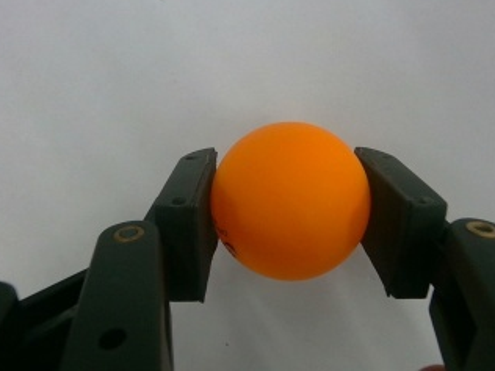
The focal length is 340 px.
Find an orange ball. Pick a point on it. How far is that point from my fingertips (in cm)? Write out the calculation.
Where the fingertips would meet: at (288, 202), depth ≈ 11.2 cm
Orange ball: at (290, 191), depth ≈ 8.3 cm
Forward = object depth − fingertip depth = 8.3 − 11.2 = -2.9 cm
Right of the fingertips ≈ -0.2 cm
Down from the fingertips ≈ -0.4 cm
Total distance = √(forward² + right² + down²) = √((-2.9)² + (-0.2)² + (-0.4)²) = 2.9 cm
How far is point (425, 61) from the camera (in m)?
0.128
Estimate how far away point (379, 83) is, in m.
0.129
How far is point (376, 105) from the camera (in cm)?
12.9
